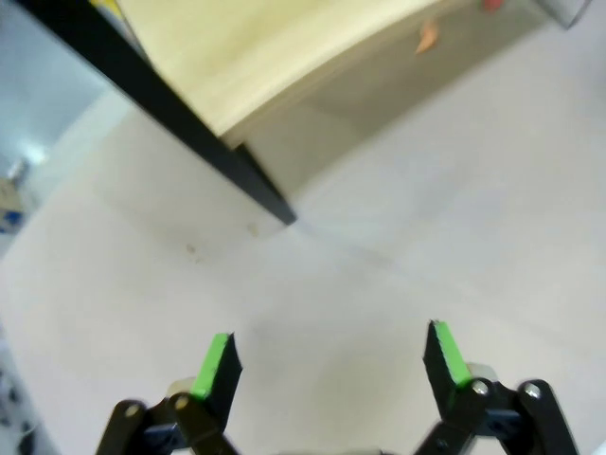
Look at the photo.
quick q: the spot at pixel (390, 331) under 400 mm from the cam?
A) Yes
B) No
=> A) Yes
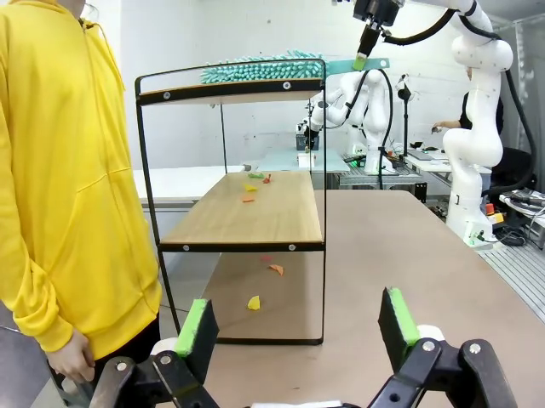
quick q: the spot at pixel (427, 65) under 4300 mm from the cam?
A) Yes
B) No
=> A) Yes
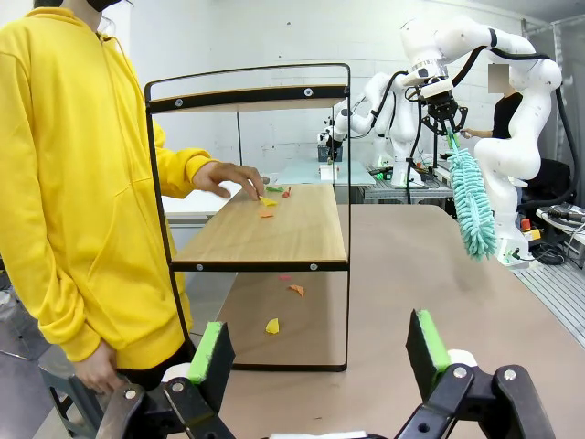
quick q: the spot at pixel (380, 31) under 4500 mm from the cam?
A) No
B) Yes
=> B) Yes
